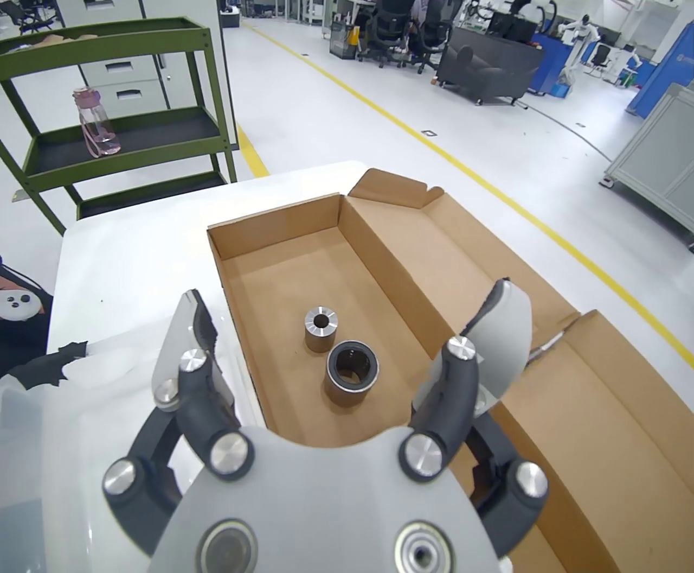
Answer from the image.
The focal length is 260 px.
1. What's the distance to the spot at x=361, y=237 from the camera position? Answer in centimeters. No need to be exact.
40 cm
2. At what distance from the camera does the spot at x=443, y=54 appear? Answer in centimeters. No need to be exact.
283 cm
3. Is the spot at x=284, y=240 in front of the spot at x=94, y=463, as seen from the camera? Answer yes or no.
no
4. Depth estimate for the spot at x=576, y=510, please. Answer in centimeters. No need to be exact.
19 cm
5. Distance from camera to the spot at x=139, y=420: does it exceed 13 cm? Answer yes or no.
yes
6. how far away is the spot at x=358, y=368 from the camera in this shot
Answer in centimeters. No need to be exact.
28 cm
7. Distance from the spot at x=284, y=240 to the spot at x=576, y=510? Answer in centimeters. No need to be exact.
46 cm
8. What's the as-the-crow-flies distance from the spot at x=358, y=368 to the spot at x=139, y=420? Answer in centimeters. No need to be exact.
24 cm
